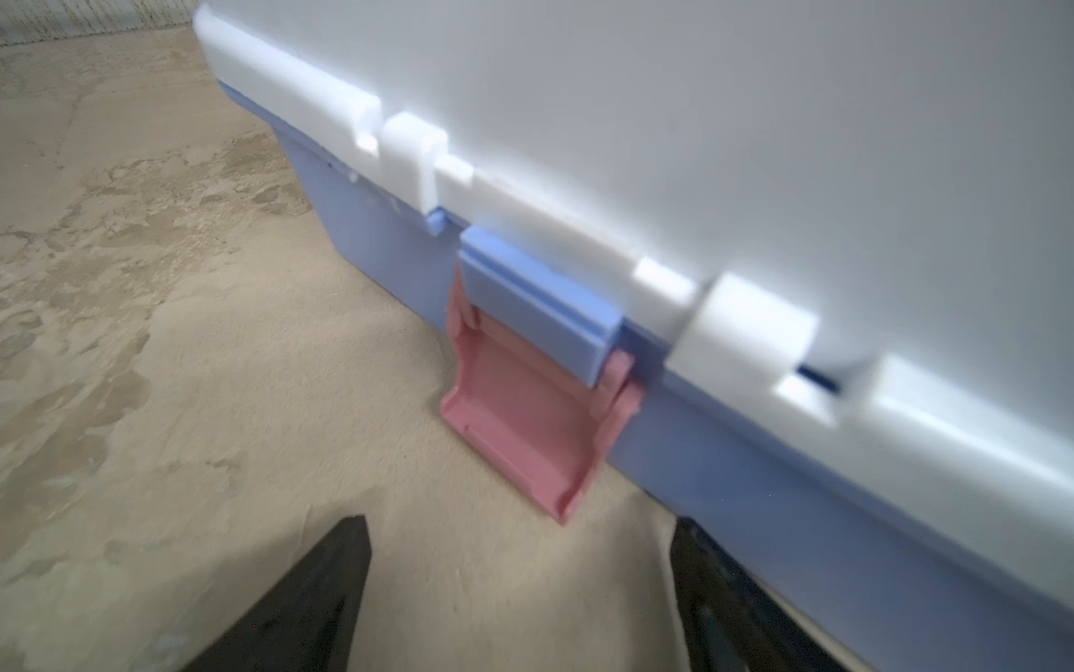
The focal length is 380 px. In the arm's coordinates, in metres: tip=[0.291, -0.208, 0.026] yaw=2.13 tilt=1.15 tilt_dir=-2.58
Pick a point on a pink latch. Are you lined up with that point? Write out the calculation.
Pink latch: pixel (523, 424)
Spot straight below the gripper: (513, 552)
Error right in the image ≈ 0.003 m
Error up in the image ≈ 0.023 m
Image right, in the arm's axes = (cos(yaw), sin(yaw)) = (cos(2.13), sin(2.13)) = (-0.531, 0.848)
Image up, in the arm's axes = (-sin(yaw), cos(yaw)) = (-0.848, -0.531)
Move = error right * image right + error up * image up = 0.003 * (-0.531, 0.848) + 0.023 * (-0.848, -0.531) = (-0.021, -0.010) m
Goal = tip + move = (0.291, -0.208) + (-0.021, -0.010) = (0.270, -0.218) m
Distance to move = sqrt((-0.021)^2 + (-0.010)^2) = 0.023 m
Lined up (within 0.02 m)? 0.023 >= 0.02, so no
